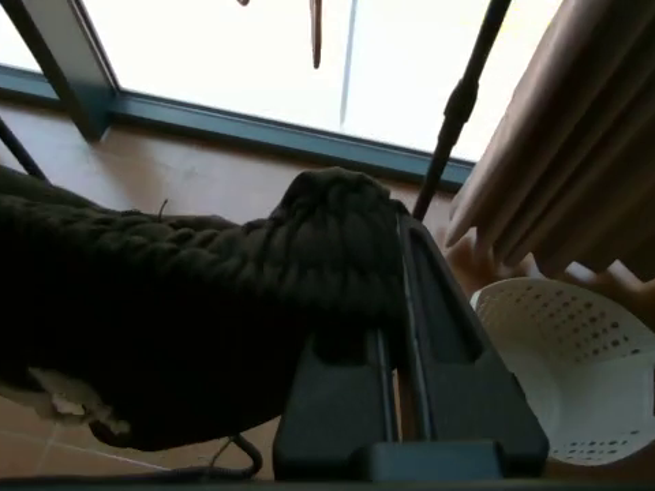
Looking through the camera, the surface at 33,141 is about 1.48 m away.
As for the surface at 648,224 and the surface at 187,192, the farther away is the surface at 187,192.
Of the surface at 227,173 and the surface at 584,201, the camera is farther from the surface at 227,173.
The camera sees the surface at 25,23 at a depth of 1.18 m.
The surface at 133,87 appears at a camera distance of 1.57 m.
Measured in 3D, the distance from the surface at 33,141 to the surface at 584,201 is 1.66 m.
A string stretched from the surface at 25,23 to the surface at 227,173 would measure 0.64 m.
